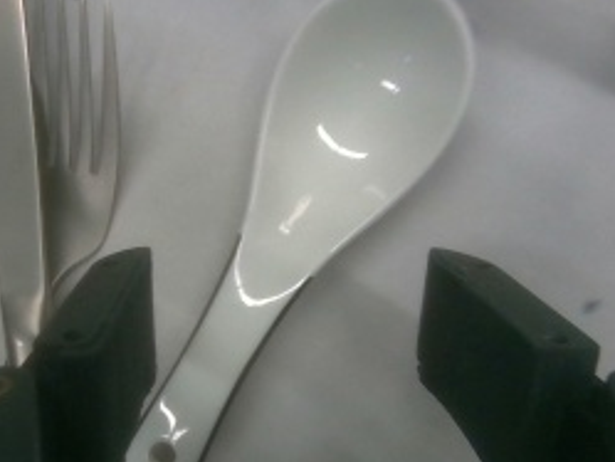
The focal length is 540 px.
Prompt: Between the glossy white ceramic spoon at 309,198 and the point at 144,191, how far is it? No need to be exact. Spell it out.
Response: Four centimetres.

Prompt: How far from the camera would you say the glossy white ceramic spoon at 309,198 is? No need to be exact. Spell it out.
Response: Thirteen centimetres.

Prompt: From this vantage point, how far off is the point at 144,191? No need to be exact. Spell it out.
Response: Thirteen centimetres.

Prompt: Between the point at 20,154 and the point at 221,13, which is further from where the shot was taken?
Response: The point at 221,13.

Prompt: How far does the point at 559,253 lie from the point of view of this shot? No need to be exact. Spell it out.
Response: Fourteen centimetres.

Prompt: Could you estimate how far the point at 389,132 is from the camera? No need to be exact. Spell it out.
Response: Thirteen centimetres.

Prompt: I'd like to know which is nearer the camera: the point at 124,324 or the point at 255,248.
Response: The point at 124,324.

